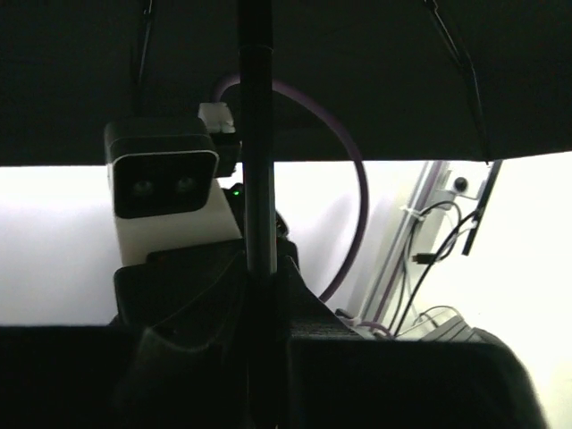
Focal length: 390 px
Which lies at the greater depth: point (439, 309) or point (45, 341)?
Point (439, 309)

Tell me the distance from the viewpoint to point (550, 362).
99.2 cm

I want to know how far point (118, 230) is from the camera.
17.8 cm

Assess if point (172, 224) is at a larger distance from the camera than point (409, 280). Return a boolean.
False

